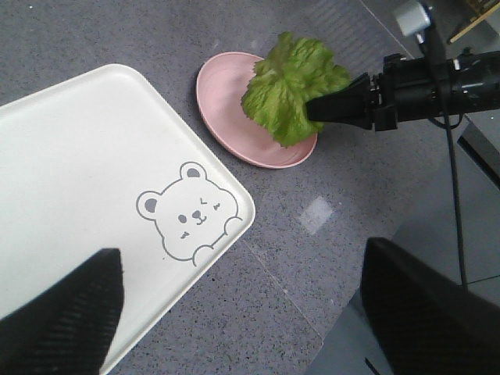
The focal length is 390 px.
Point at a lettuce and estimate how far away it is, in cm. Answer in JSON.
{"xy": [299, 72], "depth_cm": 47.2}
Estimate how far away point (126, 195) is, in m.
0.422
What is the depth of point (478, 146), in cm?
90.3
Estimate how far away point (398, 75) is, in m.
0.396
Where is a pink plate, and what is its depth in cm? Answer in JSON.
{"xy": [224, 76], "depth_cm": 56.8}
